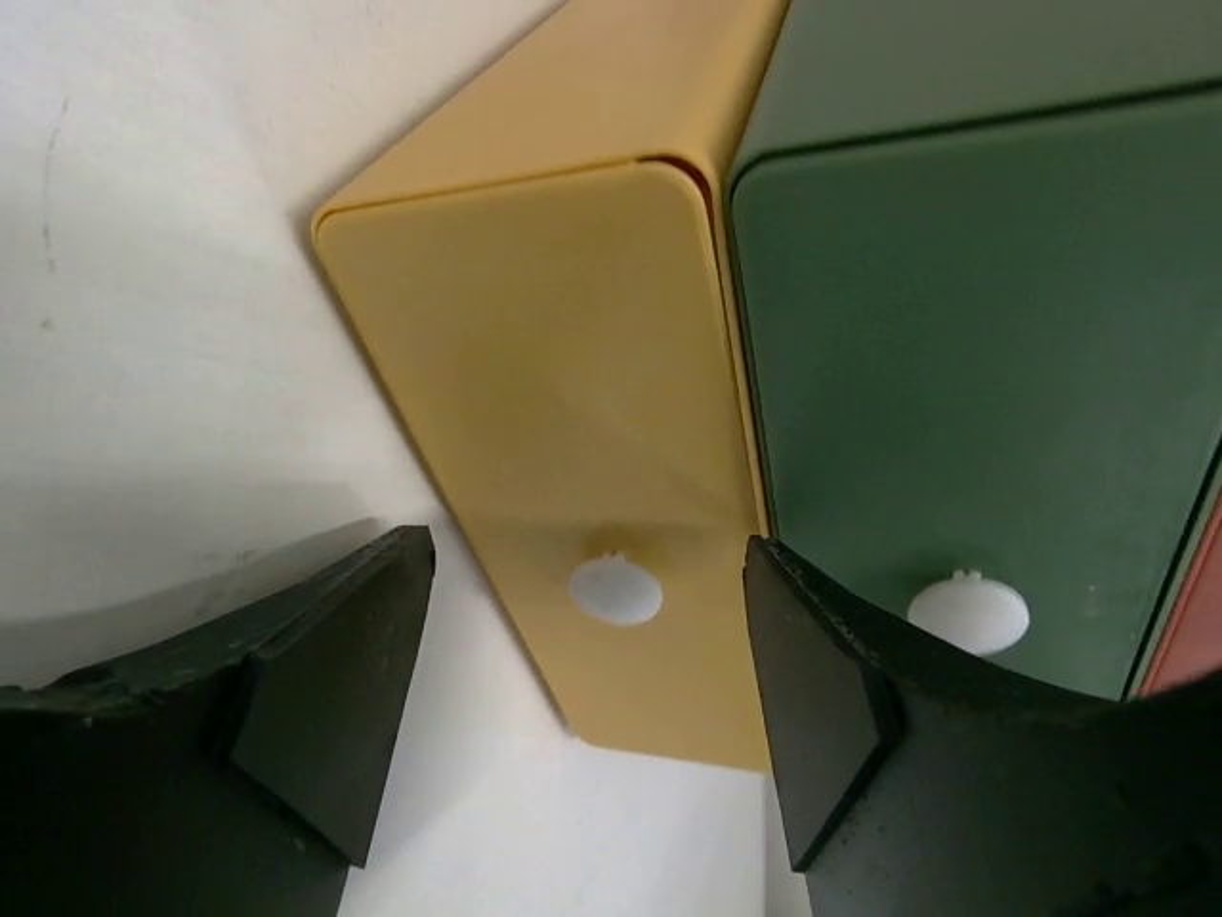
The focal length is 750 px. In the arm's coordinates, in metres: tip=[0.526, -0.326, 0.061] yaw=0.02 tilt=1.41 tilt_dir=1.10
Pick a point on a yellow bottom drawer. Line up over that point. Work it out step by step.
Yellow bottom drawer: at (554, 363)
Spot straight below the gripper: (400, 551)
Error right in the image ≈ -0.018 m, after correcting for the viewing angle (in raw pixels, the point is right of the landing spot)
Error up in the image ≈ 0.032 m
Image right, in the arm's axes = (cos(yaw), sin(yaw)) = (cos(0.02), sin(0.02)) = (1.000, 0.020)
Image up, in the arm's axes = (-sin(yaw), cos(yaw)) = (-0.020, 1.000)
Move = error right × image right + error up × image up = -0.018 × (1.000, 0.020) + 0.032 × (-0.020, 1.000) = (-0.019, 0.032) m
New position = tip + move = (0.526, -0.326) + (-0.019, 0.032) = (0.507, -0.294) m
Length of the move = √((-0.019)² + 0.032²) = 0.037 m
Lined up already (within 0.02 m)? 0.037 ≥ 0.02, so no
